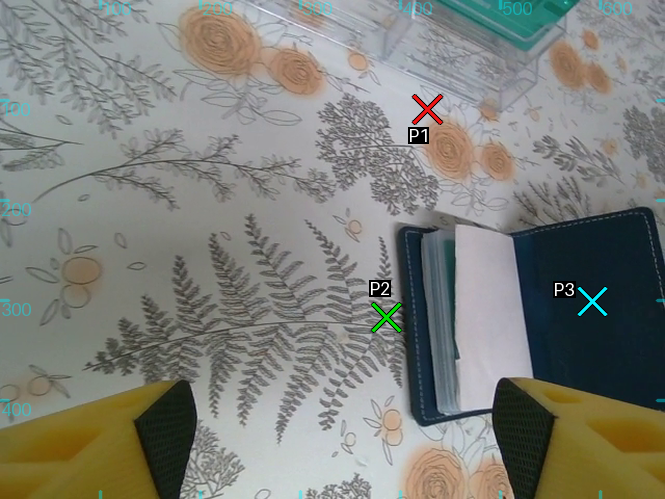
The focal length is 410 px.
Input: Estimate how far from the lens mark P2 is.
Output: Mark P2 has a depth from the camera of 21.2 cm.
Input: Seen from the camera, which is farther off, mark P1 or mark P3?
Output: Checking mark P1 against mark P3, the farther from the camera turns out to be mark P1.
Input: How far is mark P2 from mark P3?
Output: The real-world distance between mark P2 and mark P3 is approximately 11.0 cm.
